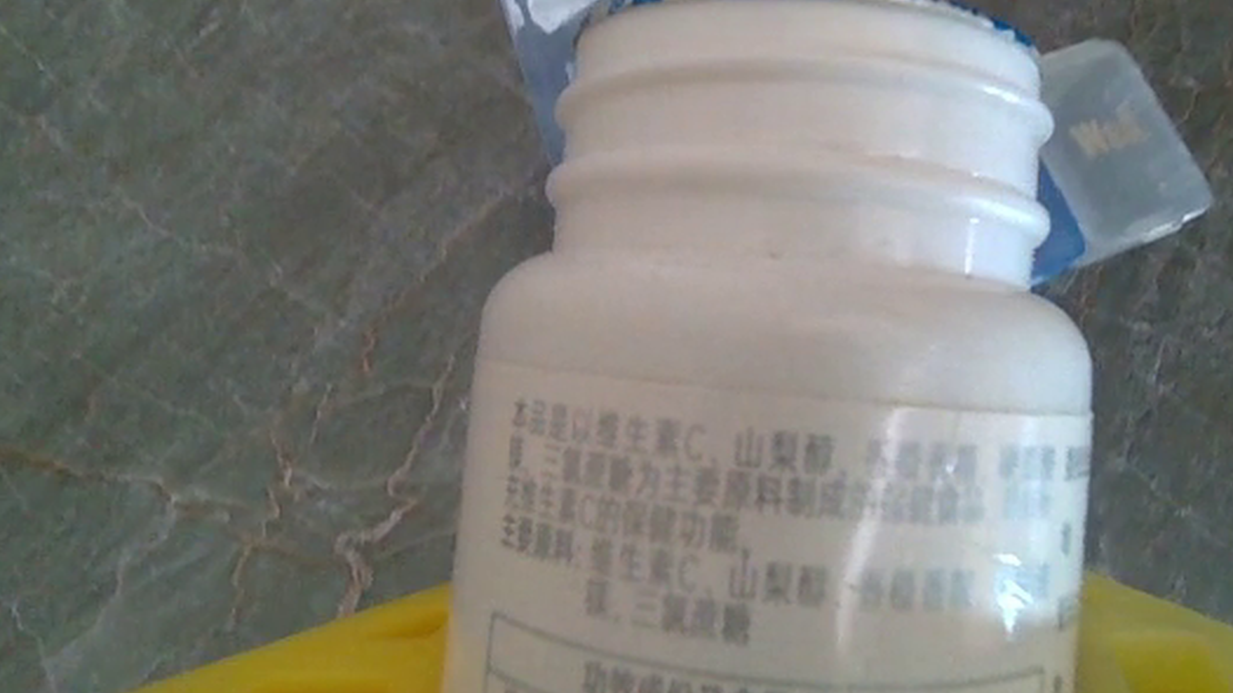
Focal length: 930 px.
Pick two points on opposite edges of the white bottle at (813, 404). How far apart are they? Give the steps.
True size: about 4.4 cm
Opposite edges: (474, 375), (1090, 428)
Size in pixels = sqrt((1090 - 474)^2 + (428 - 375)^2) = 618 px
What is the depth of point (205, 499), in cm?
15.3
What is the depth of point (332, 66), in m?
0.183
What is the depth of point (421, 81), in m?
0.184
